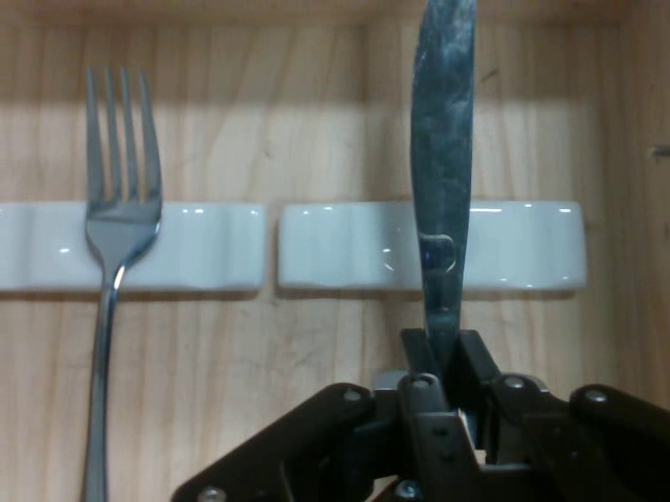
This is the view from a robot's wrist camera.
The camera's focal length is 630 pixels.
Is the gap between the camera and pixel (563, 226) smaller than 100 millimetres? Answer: no
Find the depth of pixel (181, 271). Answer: 242 millimetres
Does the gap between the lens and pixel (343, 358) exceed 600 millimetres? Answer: no
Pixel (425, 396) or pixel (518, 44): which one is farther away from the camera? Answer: pixel (518, 44)
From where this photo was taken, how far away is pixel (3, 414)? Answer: 243 millimetres
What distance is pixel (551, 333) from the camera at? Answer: 244 millimetres
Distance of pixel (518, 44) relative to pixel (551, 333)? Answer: 120 millimetres
